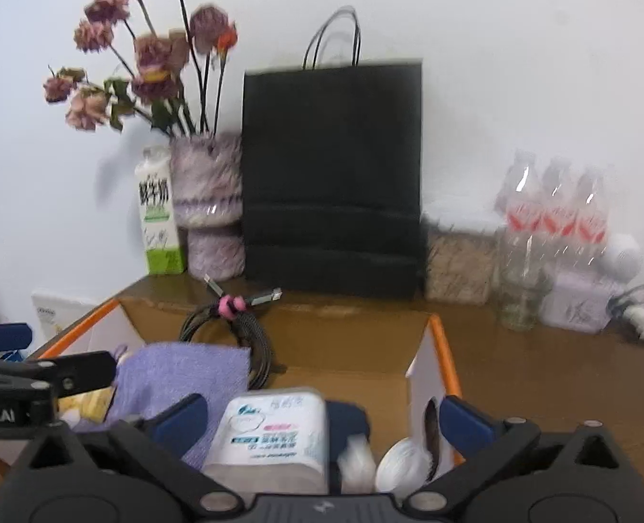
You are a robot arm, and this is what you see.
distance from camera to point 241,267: 58.8 cm
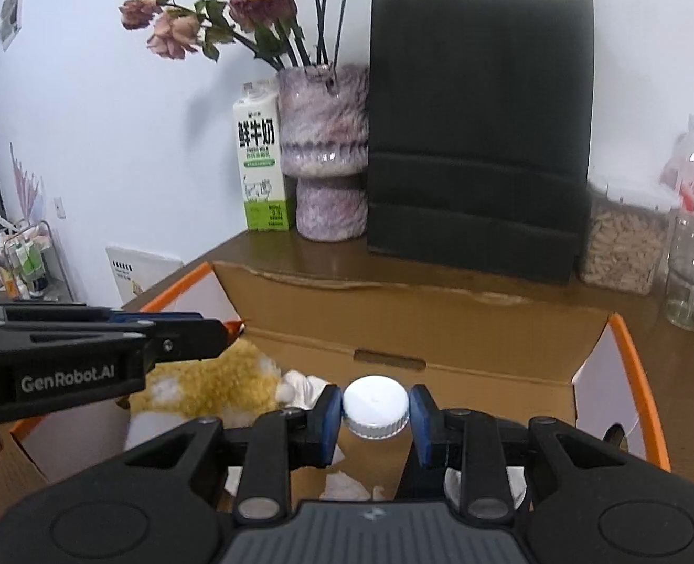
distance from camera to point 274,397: 23.0 cm
